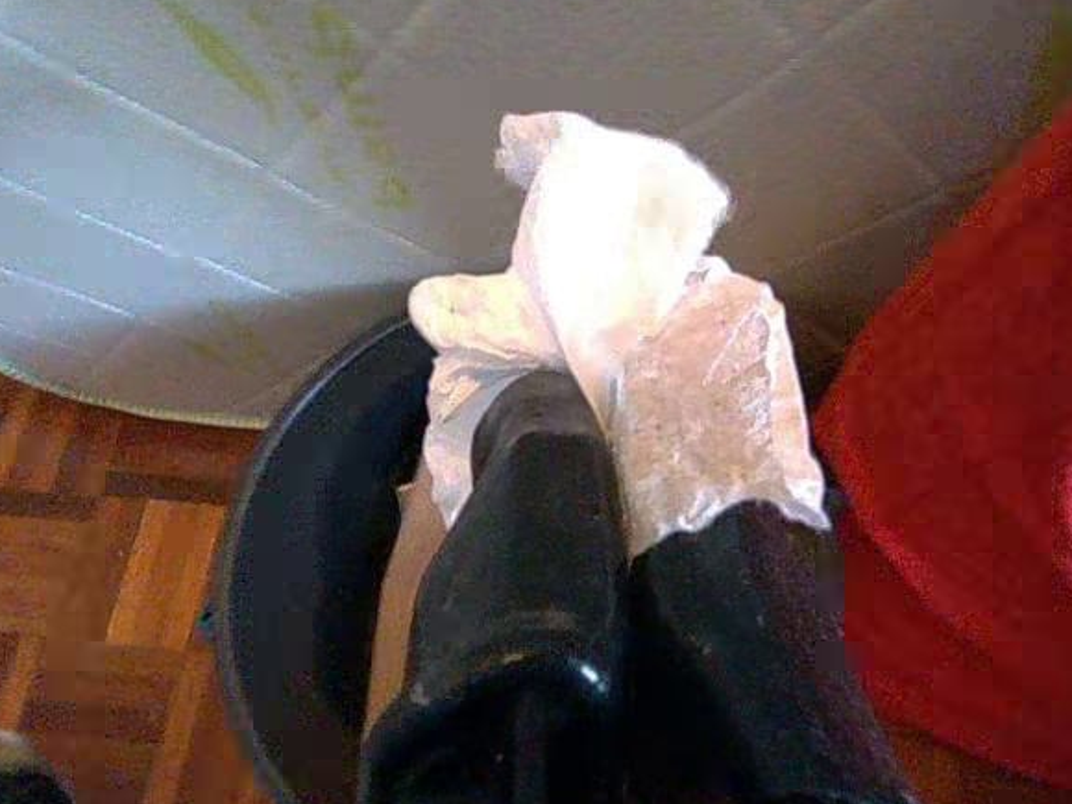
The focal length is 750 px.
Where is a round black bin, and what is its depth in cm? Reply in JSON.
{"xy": [292, 573], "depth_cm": 39.5}
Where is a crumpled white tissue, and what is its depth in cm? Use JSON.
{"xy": [607, 315], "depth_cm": 9.4}
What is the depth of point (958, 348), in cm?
24.7
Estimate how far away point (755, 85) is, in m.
0.268
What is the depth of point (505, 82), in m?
0.274
